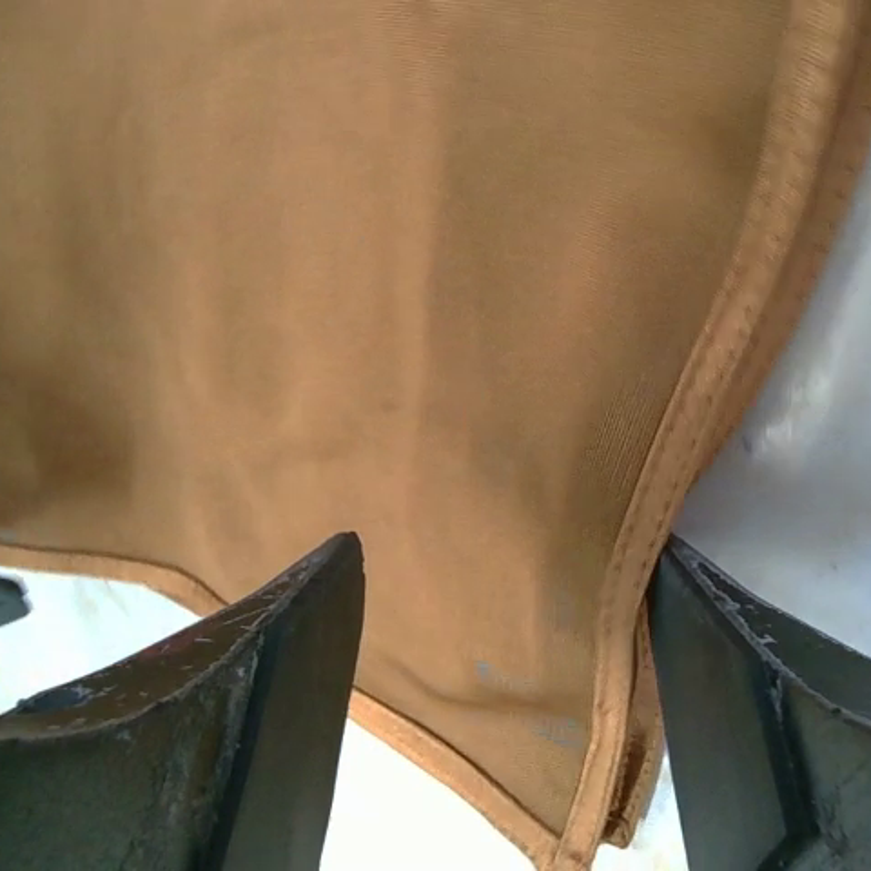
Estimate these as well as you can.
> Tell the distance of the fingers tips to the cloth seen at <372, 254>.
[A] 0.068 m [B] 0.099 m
[A]
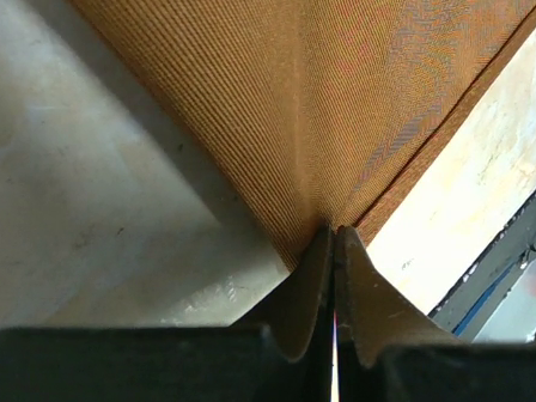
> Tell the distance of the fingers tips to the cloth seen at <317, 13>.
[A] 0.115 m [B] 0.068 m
[B]
